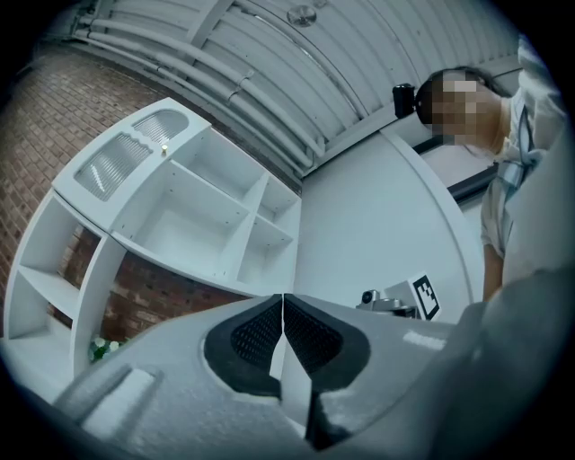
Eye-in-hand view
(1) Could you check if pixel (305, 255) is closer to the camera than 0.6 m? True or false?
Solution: False
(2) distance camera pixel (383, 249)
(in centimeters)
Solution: 66.4 cm
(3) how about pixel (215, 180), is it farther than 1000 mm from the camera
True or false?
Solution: False
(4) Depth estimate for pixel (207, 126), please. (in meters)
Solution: 0.512 m
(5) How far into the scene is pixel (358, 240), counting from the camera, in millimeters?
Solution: 810 mm
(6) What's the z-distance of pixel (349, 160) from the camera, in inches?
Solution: 47.8 in
